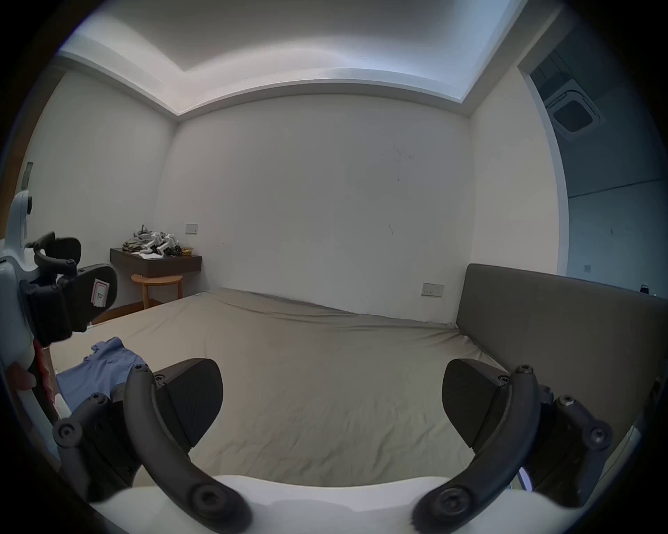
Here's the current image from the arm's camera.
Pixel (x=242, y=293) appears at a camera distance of 1.47 m.
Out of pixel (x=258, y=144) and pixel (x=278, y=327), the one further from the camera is pixel (x=258, y=144).
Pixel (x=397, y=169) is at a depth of 1.33 m.
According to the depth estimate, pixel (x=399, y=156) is 1.32 m from the camera.
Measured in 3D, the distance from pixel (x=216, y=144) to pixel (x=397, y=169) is 1.72 m.
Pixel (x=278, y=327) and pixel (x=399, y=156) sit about 1.47 m from each other.
